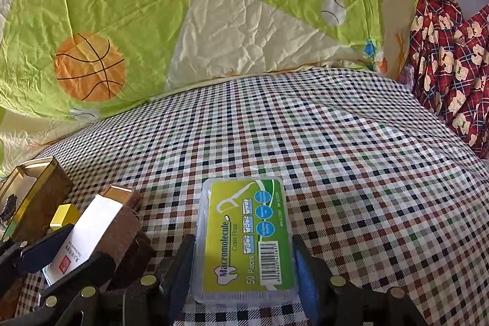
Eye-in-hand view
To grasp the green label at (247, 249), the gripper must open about 43 millimetres.
